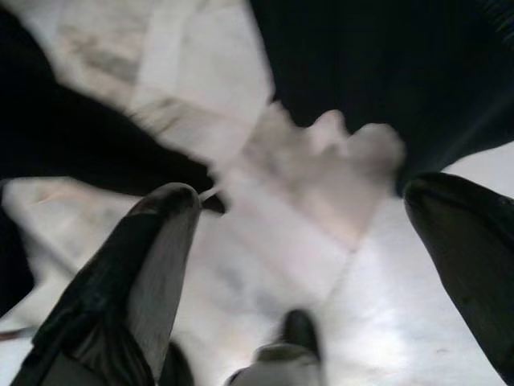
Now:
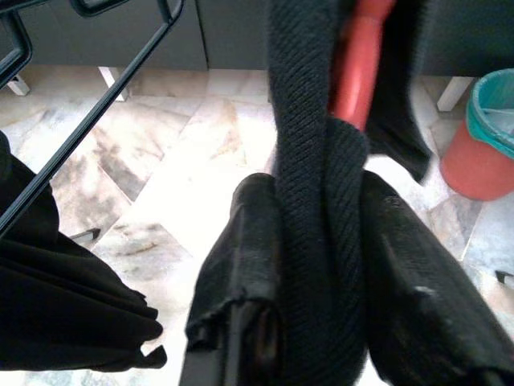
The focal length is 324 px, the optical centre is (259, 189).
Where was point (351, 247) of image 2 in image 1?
moved
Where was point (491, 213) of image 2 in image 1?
out of view
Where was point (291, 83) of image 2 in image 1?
moved
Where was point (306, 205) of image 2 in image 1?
moved
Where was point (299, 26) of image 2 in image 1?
moved
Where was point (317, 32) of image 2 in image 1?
moved
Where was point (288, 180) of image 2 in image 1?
moved
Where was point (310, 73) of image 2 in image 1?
moved
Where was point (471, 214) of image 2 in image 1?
out of view
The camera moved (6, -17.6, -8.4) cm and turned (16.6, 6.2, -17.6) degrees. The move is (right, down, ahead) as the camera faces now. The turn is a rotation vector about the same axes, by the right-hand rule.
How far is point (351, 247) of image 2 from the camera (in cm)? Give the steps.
Same point in image 1: it moved, so can't triangulate
Depth ≈ 6.7 cm
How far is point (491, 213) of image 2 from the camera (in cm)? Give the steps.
Same point in image 1: out of view, so can't triangulate
Depth ≈ 90.6 cm
